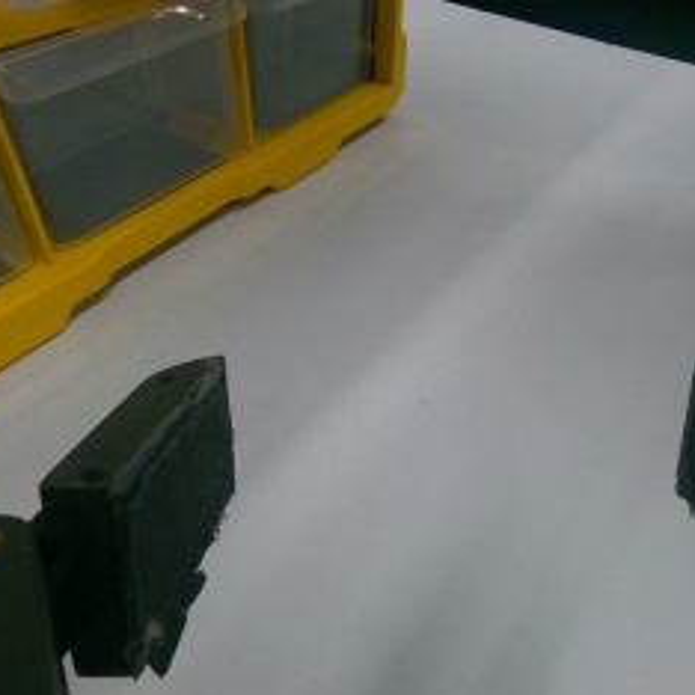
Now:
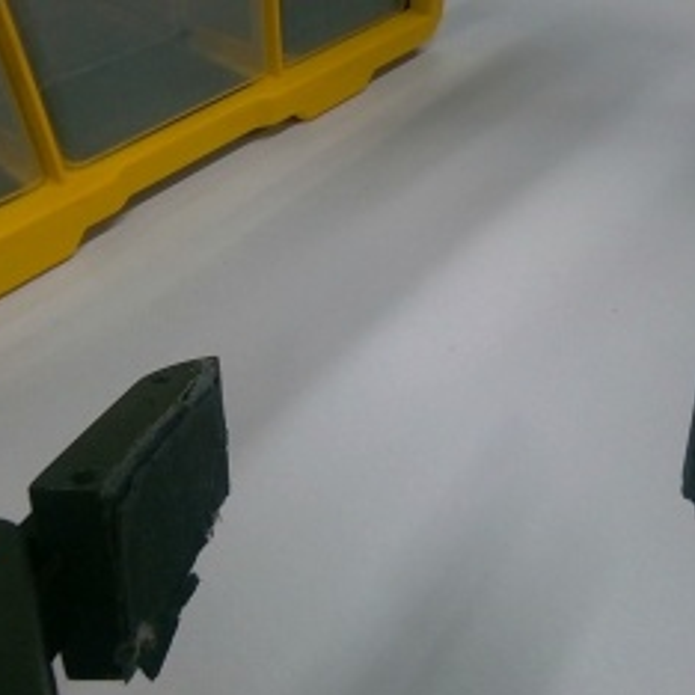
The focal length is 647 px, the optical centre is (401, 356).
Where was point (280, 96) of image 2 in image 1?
[255, 170]
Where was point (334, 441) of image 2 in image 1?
[318, 497]
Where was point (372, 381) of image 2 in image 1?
[352, 438]
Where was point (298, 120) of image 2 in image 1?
[272, 190]
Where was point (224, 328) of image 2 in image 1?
hidden
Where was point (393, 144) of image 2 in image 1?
[363, 208]
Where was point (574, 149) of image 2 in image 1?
[533, 206]
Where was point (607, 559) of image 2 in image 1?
[579, 598]
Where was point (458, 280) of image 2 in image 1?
[430, 337]
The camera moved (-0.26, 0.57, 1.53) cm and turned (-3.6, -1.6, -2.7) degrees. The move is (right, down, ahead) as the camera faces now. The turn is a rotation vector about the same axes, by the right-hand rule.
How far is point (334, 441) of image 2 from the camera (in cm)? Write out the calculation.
In image 1: (318, 497)
Lens distortion: small
With the camera's turn undone = (318, 497) rotated by (3.6, 1.6, 2.7) degrees = (332, 451)
Parallax in y = 451 - 441 = 10 px
Pixels from centre = 451 - 356 = 95 px
Depth = (focal length * move down - pixels from centre * move ahead) / parallax = (647 * 0.57 - 95 * 1.53) / 10 = (368.79 - 145.35) / 10 = 223.44 / 10 = 22.3 cm
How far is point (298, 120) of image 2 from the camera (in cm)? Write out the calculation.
In image 1: (272, 190)
Lens distortion: small
With the camera's turn undone = (272, 190) rotated by (3.6, 1.6, 2.7) degrees = (297, 141)
Parallax in y = 141 - 120 = 21 px
Pixels from centre = 141 - 356 = -215 px
Depth = (focal length * move down - pixels from centre * move ahead) / parallax = (647 * 0.57 - (-215) * 1.53) / 21 = (368.79 - (-328.95)) / 21 = 697.74 / 21 = 33.2 cm
